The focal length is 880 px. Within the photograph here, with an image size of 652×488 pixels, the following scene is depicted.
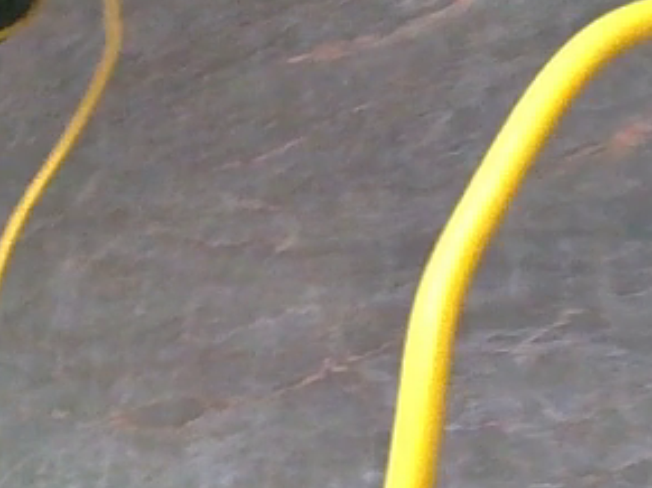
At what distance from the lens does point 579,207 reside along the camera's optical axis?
338mm

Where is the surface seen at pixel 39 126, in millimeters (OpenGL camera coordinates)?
(-179, 72, -561)

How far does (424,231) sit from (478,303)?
4.3cm

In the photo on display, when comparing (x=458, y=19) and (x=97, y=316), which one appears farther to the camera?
(x=97, y=316)

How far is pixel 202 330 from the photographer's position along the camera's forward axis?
0.42m

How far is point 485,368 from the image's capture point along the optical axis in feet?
1.09

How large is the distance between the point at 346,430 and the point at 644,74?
18.4cm

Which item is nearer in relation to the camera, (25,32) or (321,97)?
(321,97)

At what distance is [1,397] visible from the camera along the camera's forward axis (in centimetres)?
48.6

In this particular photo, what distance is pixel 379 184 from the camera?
0.40 meters

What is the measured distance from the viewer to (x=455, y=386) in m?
0.34

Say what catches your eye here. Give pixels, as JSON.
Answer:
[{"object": "yellow cable", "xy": [440, 327]}]

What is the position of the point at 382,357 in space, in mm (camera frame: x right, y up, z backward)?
(23, -47, -361)

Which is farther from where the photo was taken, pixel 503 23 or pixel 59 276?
pixel 59 276

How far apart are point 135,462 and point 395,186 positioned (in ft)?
0.59

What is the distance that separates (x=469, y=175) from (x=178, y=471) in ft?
0.61

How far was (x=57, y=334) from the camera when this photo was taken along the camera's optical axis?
1.573 feet

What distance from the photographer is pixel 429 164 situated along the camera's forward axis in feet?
1.26
